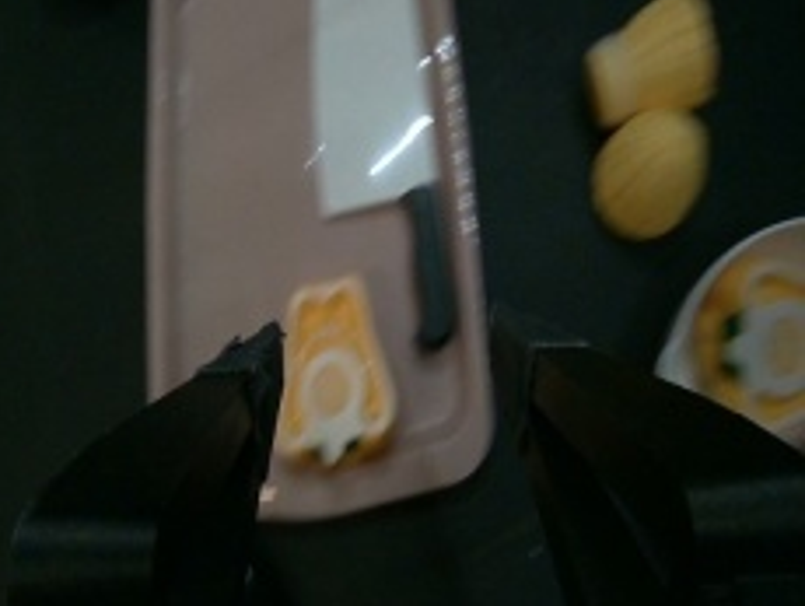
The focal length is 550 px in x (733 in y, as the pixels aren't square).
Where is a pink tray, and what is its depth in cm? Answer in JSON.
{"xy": [225, 145], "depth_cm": 28.3}
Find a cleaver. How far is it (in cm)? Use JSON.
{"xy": [376, 96], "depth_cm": 27.3}
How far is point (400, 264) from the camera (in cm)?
25.2
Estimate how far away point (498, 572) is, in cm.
21.5
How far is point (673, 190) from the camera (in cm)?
21.9
